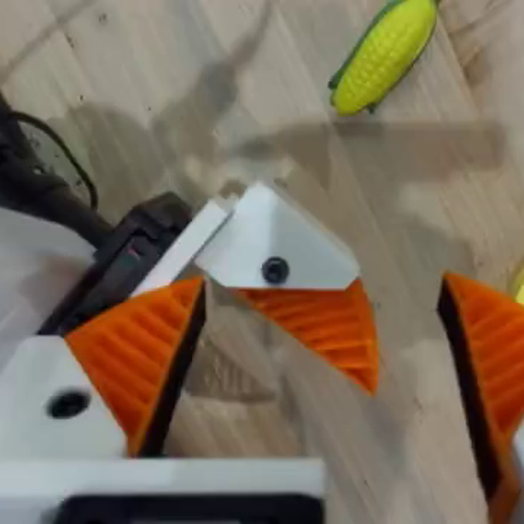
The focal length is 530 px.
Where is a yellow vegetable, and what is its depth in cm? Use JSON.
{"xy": [384, 53], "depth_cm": 32.1}
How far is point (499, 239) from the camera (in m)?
0.37
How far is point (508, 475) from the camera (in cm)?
9.3
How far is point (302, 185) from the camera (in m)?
0.37
